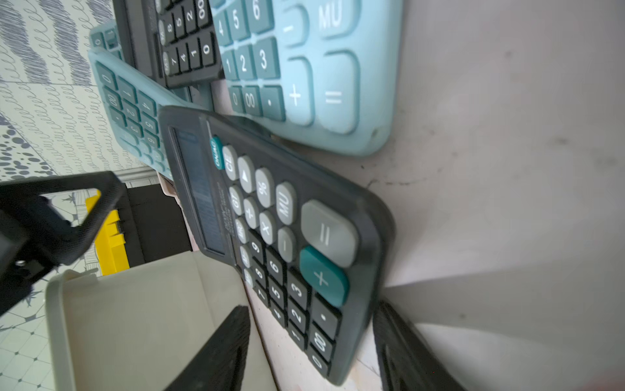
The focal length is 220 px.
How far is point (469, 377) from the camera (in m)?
0.07
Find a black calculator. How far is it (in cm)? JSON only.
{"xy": [281, 219], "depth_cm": 9.2}
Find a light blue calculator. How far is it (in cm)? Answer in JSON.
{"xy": [309, 56], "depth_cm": 7.8}
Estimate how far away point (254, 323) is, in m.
0.25
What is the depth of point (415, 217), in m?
0.08
